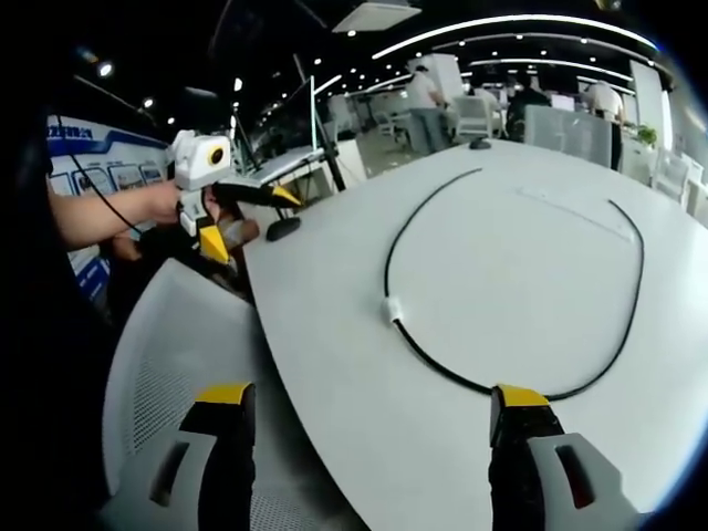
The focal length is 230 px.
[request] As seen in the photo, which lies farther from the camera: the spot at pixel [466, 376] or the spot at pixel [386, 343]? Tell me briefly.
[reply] Farther: the spot at pixel [386, 343]
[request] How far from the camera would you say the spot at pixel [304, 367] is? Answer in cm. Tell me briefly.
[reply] Roughly 24.9 centimetres.
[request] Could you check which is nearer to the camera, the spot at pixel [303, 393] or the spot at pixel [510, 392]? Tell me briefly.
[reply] The spot at pixel [510, 392].
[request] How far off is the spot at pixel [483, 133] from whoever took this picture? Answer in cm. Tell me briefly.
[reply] 222.1 centimetres.
